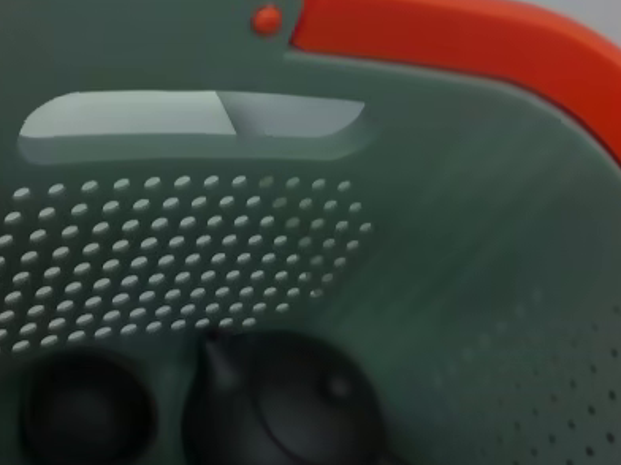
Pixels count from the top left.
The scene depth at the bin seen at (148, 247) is 0.312 meters.
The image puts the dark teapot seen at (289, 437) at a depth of 0.329 meters.
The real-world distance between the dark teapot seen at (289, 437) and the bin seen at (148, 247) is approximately 0.081 meters.
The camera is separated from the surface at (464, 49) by 0.294 meters.
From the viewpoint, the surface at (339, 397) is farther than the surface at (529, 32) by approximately 0.047 meters.
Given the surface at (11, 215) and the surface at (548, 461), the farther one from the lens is the surface at (548, 461).
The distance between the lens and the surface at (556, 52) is 0.309 meters.
